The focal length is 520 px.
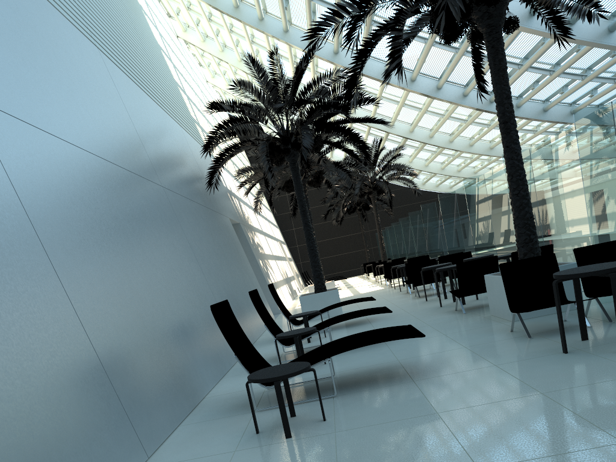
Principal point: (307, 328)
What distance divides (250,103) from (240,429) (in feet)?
37.7

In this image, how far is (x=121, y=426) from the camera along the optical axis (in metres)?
4.28

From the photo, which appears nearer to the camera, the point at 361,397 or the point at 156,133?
the point at 361,397

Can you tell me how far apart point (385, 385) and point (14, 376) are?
11.0ft

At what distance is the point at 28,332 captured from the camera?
362 centimetres

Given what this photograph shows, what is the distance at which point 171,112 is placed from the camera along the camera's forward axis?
13508mm

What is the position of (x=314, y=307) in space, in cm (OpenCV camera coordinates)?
(16, -54, 1314)

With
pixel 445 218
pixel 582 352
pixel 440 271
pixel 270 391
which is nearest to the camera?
pixel 582 352

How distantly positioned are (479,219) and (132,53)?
8853mm

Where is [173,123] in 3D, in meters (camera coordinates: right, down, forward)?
(-3.36, -5.14, 13.10)

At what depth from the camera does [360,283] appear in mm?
27047

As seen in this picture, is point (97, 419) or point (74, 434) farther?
point (97, 419)

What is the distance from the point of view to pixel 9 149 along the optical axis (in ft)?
14.6

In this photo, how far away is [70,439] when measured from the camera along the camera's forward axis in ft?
11.7

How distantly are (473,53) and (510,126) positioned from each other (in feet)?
7.82

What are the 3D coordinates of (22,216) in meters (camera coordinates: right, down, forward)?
(-2.28, -0.89, 4.19)

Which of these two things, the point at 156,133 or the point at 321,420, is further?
the point at 156,133

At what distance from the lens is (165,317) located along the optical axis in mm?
6426

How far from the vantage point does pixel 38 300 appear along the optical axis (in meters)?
3.91

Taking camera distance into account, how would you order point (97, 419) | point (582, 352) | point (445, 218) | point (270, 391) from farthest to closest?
point (445, 218) → point (270, 391) → point (582, 352) → point (97, 419)

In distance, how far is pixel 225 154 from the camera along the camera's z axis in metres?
13.0

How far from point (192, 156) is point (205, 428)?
10430 millimetres

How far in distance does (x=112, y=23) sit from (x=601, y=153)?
9945mm
